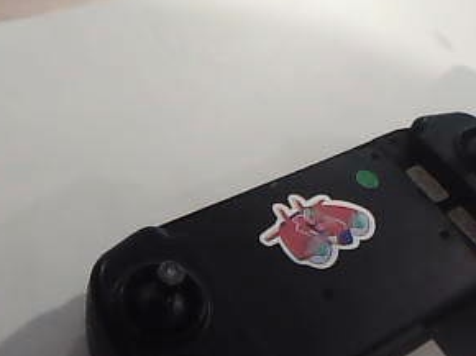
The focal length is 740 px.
width of the cartoon sticker at pixel (317, 227) (inches): 1.4
